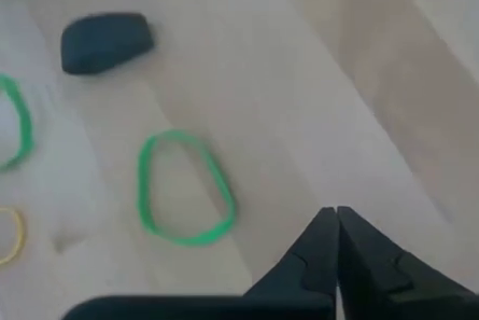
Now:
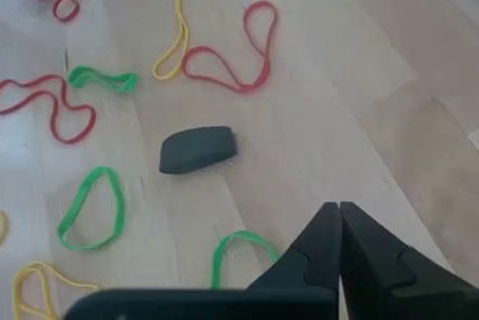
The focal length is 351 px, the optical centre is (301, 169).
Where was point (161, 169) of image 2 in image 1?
[65, 68]
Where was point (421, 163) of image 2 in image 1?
[363, 38]
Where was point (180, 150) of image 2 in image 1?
[85, 42]
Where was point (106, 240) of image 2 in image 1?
[13, 159]
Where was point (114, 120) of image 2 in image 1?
[1, 17]
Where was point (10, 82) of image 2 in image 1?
out of view
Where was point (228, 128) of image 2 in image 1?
[140, 15]
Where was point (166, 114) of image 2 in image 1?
[65, 6]
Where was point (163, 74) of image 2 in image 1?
out of view
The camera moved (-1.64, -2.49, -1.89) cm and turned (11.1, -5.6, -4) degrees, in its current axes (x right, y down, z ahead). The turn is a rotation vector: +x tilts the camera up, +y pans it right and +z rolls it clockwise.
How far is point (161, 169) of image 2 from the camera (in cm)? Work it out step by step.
Same point in image 1: (65, 68)
Lens distortion: small
Corrected for the turn = (65, 68) rotated by (-11.1, 5.6, 4) degrees = (124, 129)
Shift in y = 129 - 169 = -40 px
Pixels from centre = 129 - 169 = -40 px
Depth = (focal length × move down - pixels from centre × move ahead) / shift = (351 × (-2.49) - (-40) × (-1.89)) / (-40) = (-873.99 - 75.6) / (-40) = -949.59 / (-40) = 23.7 cm
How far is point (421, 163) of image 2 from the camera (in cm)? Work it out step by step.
Same point in image 1: (363, 38)
Lens distortion: small
Corrected for the turn = (363, 38) rotated by (-11.1, 5.6, 4) degrees = (402, 115)
Shift in y = 115 - 163 = -48 px
Pixels from centre = 115 - 169 = -54 px
Depth = (focal length × move down - pixels from centre × move ahead) / shift = (351 × (-2.49) - (-54) × (-1.89)) / (-48) = (-873.99 - 102.06) / (-48) = -976.05 / (-48) = 20.3 cm
